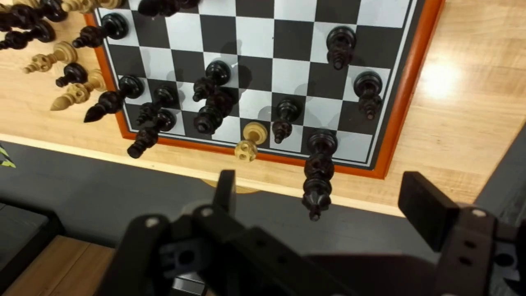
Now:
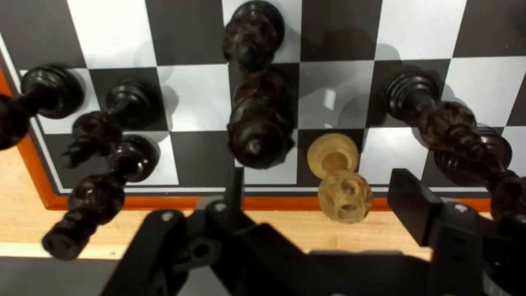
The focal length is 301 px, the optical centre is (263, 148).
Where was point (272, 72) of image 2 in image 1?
[222, 93]
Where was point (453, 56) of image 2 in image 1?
[307, 95]
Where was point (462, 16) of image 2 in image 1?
[308, 78]
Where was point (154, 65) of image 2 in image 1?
[175, 80]
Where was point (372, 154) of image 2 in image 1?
hidden
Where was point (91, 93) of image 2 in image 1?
[147, 88]
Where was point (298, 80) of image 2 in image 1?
[238, 95]
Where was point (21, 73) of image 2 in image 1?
[118, 77]
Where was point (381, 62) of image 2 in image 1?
[275, 93]
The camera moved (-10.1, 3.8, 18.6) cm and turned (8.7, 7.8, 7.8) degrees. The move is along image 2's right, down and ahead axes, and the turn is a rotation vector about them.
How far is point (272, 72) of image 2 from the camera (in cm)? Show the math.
Match in image 1: (222, 93)
Lens distortion: small
With the camera's turn undone = (222, 93) rotated by (-8.7, -7.8, -7.8) degrees = (176, 147)
Shift in x = 176 − 272 = -96 px
Pixels from centre = 176 − 263 = -87 px
Depth = (focal length × move right − pixels from centre × move ahead) ÷ shift = (301 × (-10.1) − (-87) × 18.6) ÷ (-96) = (-3040.1 − (-1618.2)) ÷ (-96) = -1421.9 ÷ (-96) = 14.8 cm
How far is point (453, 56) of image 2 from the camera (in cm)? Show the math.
Match in image 1: (307, 95)
Lens distortion: small
With the camera's turn undone = (307, 95) rotated by (-8.7, -7.8, -7.8) degrees = (261, 139)
Shift in x = 261 − 453 = -192 px
Pixels from centre = 261 − 263 = -2 px
Depth = (focal length × move right − pixels from centre × move ahead) ÷ shift = (301 × (-10.1) − (-2) × 18.6) ÷ (-192) = (-3040.1 − (-37.2)) ÷ (-192) = -3002.9 ÷ (-192) = 15.6 cm
